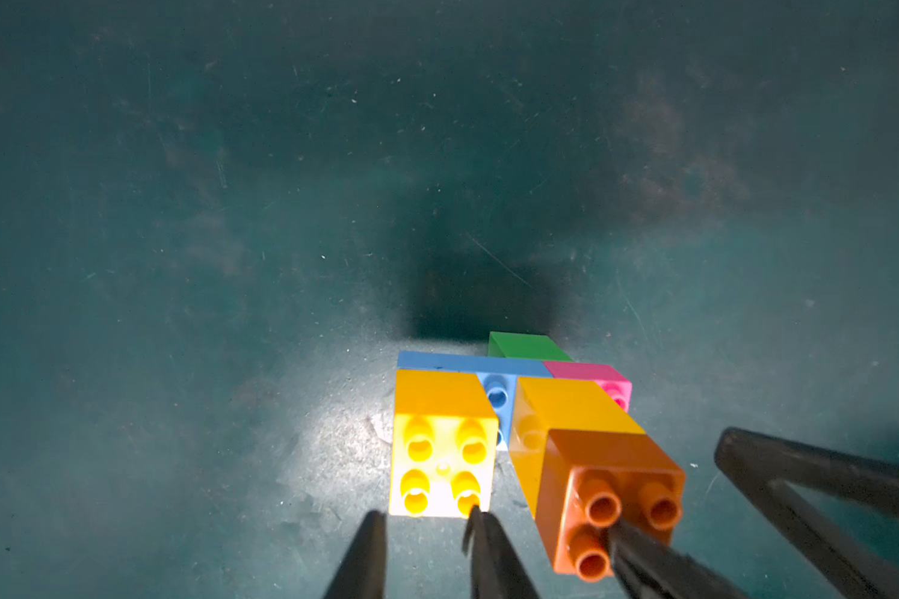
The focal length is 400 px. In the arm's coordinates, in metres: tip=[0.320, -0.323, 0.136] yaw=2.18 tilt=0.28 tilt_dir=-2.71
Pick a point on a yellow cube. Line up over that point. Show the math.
Yellow cube: pixel (441, 459)
Going straight down, the gripper lands at: (425, 470)
Error right in the image ≈ 0.005 m
Error up in the image ≈ 0.002 m
Image right, in the arm's axes = (cos(yaw), sin(yaw)) = (cos(2.18), sin(2.18)) = (-0.572, 0.820)
Image up, in the arm's axes = (-sin(yaw), cos(yaw)) = (-0.820, -0.572)
Move = error right × image right + error up × image up = 0.005 × (-0.572, 0.820) + 0.002 × (-0.820, -0.572) = (-0.004, 0.003) m
New position = tip + move = (0.320, -0.323) + (-0.004, 0.003) = (0.316, -0.320) m
Length of the move = √((-0.004)² + 0.003²) = 0.005 m
Lined up before moving (within 0.02 m)? 0.005 < 0.02, so yes
